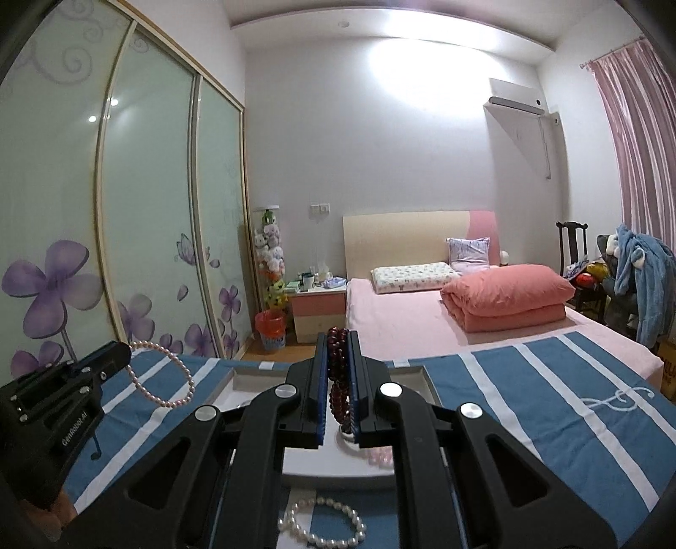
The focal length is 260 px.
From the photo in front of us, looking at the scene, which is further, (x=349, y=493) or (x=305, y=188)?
(x=305, y=188)

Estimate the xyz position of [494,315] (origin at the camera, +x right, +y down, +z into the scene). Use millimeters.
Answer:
(730, 192, 1056)

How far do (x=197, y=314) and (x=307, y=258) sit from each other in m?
1.138

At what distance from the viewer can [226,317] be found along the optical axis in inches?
69.55

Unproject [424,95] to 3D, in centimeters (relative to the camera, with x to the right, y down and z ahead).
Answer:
(82.6, -171.3, 197.2)

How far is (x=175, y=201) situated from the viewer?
4.094ft

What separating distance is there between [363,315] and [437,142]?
1.743 metres

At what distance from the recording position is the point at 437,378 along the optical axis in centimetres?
38.3

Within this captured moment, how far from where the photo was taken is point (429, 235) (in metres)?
2.160

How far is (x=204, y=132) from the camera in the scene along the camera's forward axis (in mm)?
1461

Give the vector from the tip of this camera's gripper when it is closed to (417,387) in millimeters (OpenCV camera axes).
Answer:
(121, 138, 234)

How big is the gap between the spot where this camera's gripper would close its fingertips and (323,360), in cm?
3.4

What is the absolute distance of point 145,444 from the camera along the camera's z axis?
0.752 feet

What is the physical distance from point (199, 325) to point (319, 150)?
1740 mm

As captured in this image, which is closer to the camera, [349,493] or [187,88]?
[349,493]

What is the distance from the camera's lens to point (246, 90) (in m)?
2.042

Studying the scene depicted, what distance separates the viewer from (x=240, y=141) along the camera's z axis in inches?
82.03

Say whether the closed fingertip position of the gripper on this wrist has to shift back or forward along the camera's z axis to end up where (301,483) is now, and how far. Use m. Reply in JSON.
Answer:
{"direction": "forward", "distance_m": 0.069}

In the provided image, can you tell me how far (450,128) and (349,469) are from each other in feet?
8.603

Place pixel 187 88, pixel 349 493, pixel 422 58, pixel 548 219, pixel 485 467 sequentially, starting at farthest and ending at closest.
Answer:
pixel 548 219 → pixel 422 58 → pixel 187 88 → pixel 349 493 → pixel 485 467

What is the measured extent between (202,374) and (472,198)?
8.060ft

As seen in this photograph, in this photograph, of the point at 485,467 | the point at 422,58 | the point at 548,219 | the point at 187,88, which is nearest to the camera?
the point at 485,467

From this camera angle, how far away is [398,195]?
2186 millimetres

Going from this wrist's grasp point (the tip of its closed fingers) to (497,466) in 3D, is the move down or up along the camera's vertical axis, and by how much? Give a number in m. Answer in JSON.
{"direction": "down", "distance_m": 0.017}

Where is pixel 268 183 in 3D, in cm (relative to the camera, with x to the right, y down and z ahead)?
(-63.1, -82.9, 222.6)

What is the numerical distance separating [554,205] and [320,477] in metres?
3.195

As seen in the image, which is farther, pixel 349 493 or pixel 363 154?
pixel 363 154
